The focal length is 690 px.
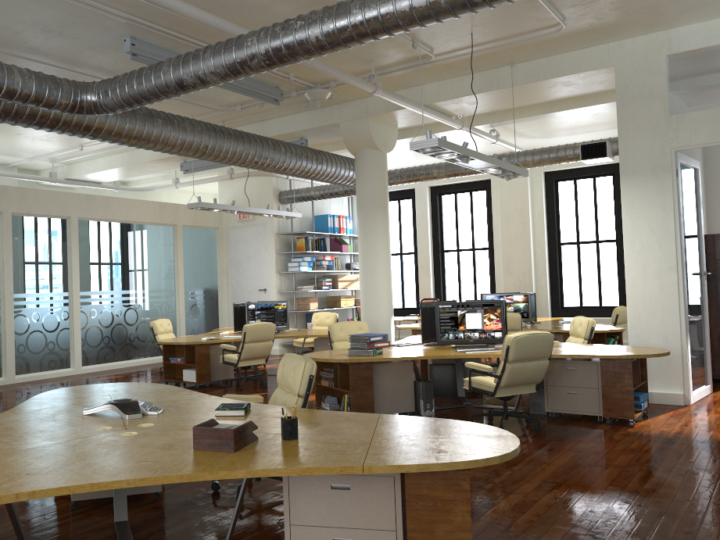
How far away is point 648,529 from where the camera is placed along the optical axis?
460 centimetres

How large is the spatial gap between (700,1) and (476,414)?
198 inches

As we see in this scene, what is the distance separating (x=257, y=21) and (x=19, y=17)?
251cm

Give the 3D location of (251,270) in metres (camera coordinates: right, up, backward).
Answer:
(-2.54, -0.02, -16.11)

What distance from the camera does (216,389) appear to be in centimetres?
1044

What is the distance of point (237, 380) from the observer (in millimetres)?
10551

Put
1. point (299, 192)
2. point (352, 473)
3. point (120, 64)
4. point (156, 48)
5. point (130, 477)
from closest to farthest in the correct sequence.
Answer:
1. point (130, 477)
2. point (352, 473)
3. point (156, 48)
4. point (120, 64)
5. point (299, 192)

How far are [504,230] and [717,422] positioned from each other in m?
9.24

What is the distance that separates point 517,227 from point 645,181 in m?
7.56

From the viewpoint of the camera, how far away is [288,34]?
548 cm

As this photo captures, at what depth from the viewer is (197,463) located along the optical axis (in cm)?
311

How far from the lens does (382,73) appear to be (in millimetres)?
9571

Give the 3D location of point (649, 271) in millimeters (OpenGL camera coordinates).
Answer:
(3406, -17, -9127)

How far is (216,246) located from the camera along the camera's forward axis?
53.8ft

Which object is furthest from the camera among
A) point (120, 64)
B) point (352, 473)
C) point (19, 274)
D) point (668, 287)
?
point (19, 274)

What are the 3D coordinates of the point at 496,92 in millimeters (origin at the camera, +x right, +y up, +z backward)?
(1840, 2463, -10121)

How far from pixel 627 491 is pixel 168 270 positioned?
1142 centimetres

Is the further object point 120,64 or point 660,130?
point 660,130

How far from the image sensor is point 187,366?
1097 centimetres

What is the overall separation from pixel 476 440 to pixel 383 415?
803mm

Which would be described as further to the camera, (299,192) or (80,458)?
(299,192)

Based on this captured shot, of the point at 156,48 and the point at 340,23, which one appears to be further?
the point at 156,48

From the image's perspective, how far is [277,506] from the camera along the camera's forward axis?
4.85 meters
